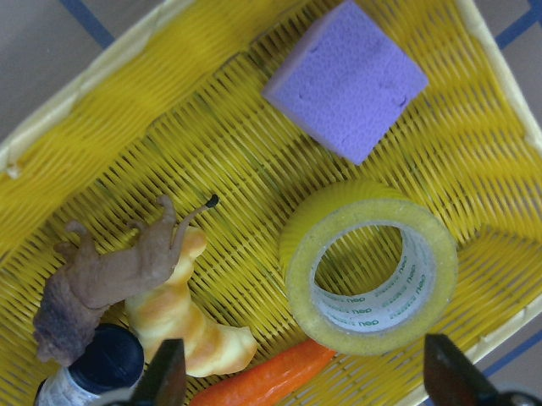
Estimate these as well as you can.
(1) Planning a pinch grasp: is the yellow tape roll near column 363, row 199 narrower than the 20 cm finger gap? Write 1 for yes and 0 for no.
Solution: 1
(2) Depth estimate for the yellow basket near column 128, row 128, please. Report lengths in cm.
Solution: About 23.3 cm.
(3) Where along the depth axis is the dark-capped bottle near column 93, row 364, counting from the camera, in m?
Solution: Maybe 0.231 m.
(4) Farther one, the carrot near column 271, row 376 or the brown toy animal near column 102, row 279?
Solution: Farther: the carrot
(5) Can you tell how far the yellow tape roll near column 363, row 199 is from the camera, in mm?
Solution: I'd say 227 mm.
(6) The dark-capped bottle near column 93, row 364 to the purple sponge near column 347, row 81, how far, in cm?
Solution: approx 21.5 cm
